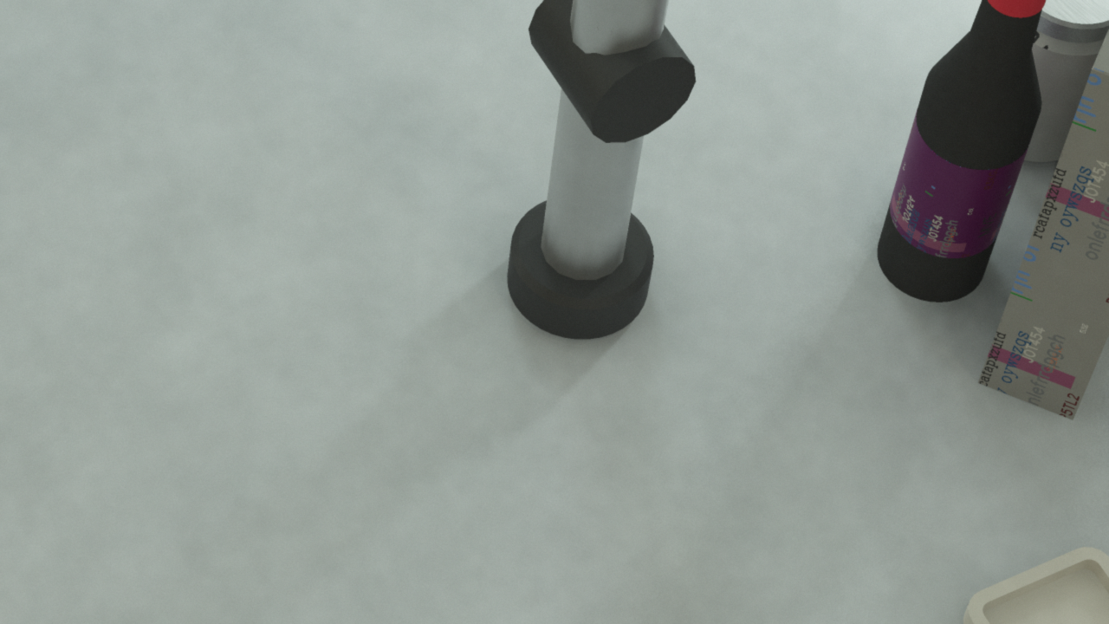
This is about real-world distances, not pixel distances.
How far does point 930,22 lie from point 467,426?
0.397 metres

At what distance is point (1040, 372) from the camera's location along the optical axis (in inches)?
57.56

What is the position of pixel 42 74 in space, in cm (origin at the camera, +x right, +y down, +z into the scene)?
(-28.4, -13.1, 156.1)

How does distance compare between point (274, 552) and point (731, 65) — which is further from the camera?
point (731, 65)

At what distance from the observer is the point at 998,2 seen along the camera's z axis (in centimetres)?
135.3

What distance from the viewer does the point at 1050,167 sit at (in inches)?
62.28

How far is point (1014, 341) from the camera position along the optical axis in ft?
4.763

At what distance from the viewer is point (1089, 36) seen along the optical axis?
1.495 metres

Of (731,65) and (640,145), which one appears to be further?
(731,65)

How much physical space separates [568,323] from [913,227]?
0.189 meters

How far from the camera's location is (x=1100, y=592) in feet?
4.653

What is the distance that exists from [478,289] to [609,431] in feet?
0.364

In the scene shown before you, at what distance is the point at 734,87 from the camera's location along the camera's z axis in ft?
5.240

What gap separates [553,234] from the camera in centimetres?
144.9

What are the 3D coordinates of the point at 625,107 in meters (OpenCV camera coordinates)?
(0.034, -0.097, 1.336)

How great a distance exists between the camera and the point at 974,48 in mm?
1386

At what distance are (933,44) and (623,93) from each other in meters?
0.360

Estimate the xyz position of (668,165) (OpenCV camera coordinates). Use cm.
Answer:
(6.3, -8.1, 156.0)

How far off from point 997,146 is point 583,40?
23.1 centimetres

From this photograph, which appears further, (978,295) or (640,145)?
(978,295)

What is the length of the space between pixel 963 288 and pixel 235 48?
428 millimetres
